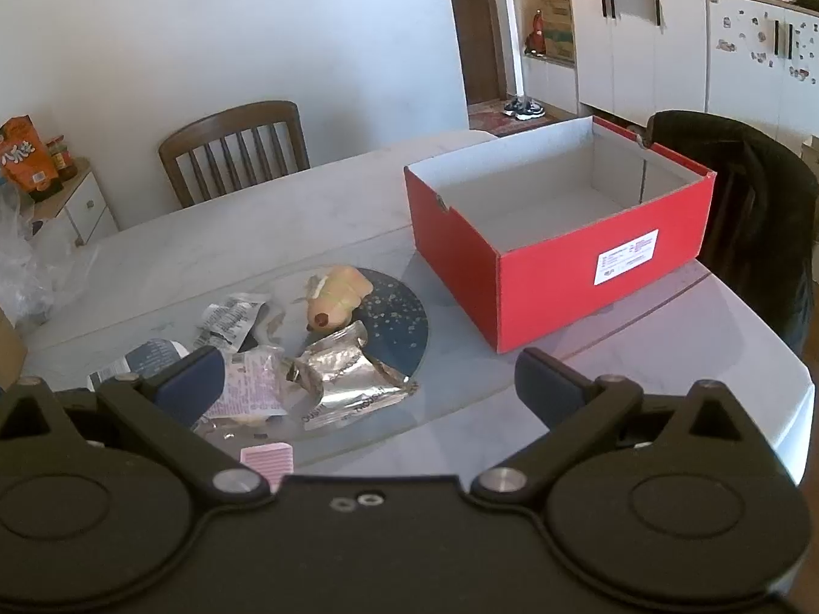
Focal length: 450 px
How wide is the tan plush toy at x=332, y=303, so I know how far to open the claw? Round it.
It measures about 4 cm.
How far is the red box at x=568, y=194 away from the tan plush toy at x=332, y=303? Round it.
~37 cm
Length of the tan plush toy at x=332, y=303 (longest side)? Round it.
I'd put the tan plush toy at x=332, y=303 at 8 cm.
